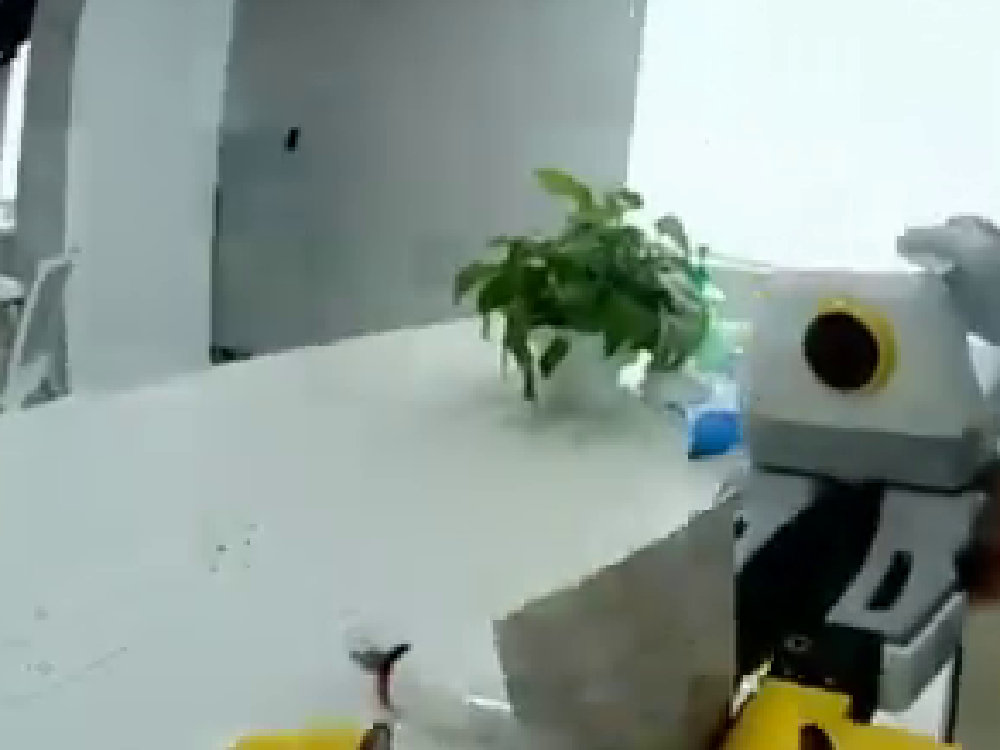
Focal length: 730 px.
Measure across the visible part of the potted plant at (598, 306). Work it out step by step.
Real span ≈ 32.8 cm
Opposite edges: (513, 238), (676, 368)
Span in the image = √((676 − 513)² + (368 − 238)²) = 208 px
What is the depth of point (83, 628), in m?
0.446
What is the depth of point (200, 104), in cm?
257.7
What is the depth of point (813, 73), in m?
2.252
